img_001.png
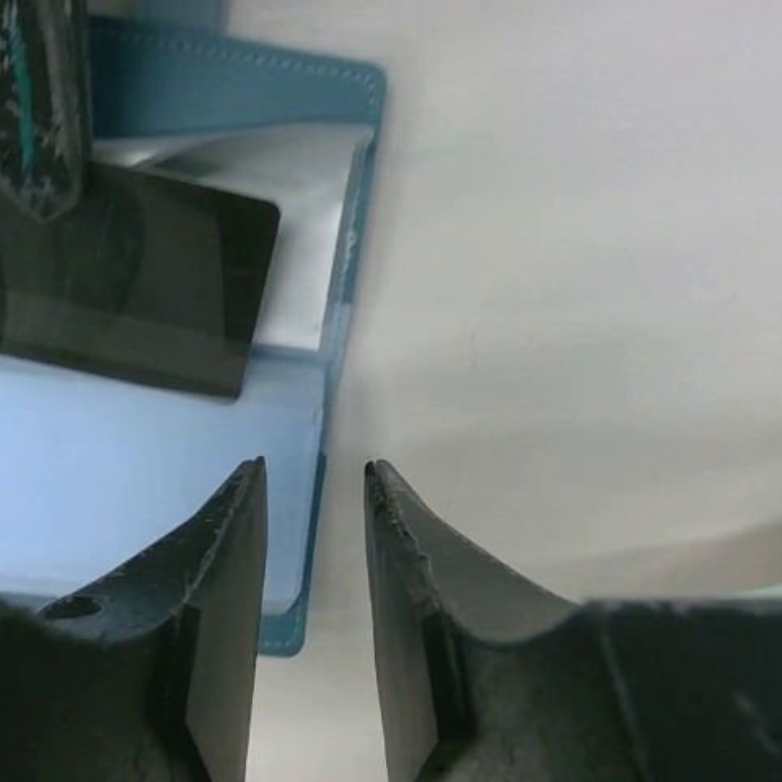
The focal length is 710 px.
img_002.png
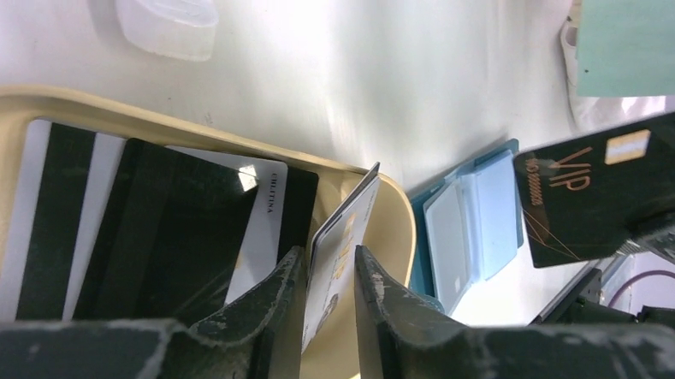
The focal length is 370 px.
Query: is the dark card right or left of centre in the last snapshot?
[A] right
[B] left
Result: B
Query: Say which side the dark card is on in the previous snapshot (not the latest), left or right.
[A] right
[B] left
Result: B
